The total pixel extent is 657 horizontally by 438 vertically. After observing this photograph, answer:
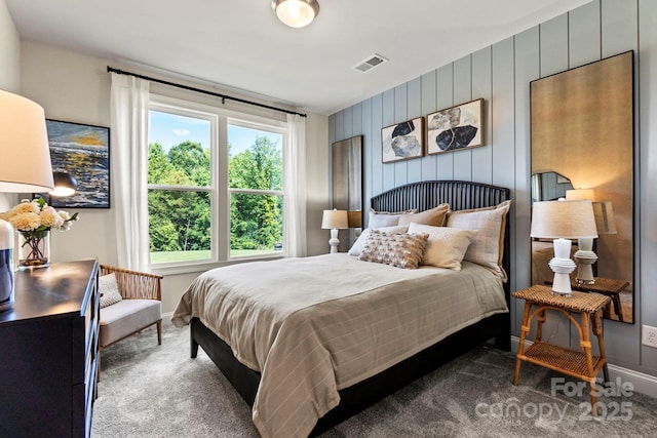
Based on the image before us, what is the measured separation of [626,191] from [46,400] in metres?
3.17

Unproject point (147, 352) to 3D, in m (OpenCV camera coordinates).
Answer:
(-1.56, 1.15, 2.60)

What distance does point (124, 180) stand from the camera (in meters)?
3.08

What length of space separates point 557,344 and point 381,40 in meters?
2.97

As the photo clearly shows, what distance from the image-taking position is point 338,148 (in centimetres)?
455

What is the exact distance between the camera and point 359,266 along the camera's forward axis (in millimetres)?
2531

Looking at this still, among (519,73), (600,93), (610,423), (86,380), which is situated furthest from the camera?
(519,73)

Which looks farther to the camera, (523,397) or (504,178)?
(504,178)

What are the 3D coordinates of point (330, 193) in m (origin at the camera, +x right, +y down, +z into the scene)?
(0.02, -0.41, 4.79)

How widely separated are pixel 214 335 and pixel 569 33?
11.3 feet

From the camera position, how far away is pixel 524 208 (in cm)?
258

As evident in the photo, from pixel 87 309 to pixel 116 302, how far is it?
1656 millimetres

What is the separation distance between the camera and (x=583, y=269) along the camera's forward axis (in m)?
2.11

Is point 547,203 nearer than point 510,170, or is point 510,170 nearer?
point 547,203

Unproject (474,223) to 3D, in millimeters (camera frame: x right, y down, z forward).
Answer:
(1286, 36, 2658)

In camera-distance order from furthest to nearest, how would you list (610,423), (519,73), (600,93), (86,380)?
(519,73), (600,93), (610,423), (86,380)

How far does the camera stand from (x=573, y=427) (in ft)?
5.46

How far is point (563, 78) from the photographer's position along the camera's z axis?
7.68 feet

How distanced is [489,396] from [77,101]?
427 centimetres

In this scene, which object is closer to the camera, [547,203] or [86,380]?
[86,380]

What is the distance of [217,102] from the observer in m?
3.75

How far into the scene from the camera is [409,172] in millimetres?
3568

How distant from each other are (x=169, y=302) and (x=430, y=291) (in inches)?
114
